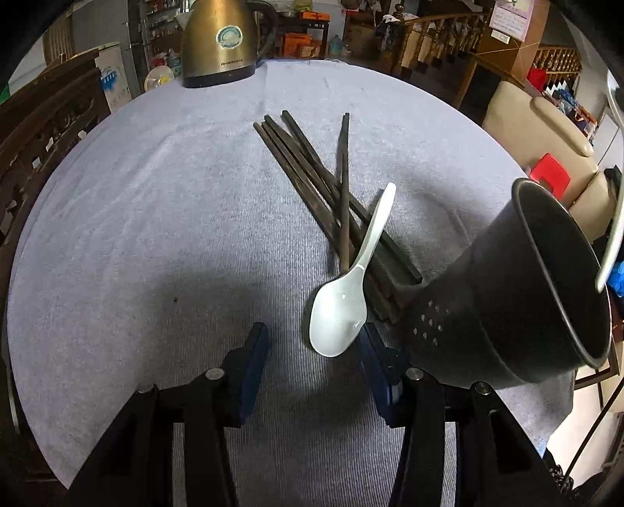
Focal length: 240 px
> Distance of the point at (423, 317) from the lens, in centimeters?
11.4 cm.
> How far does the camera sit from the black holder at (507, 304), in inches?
2.2 in.
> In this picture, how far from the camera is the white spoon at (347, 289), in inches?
5.4 in.
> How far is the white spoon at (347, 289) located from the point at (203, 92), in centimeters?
43.4 cm.
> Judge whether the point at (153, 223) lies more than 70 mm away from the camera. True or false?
True.
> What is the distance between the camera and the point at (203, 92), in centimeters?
31.5 cm.
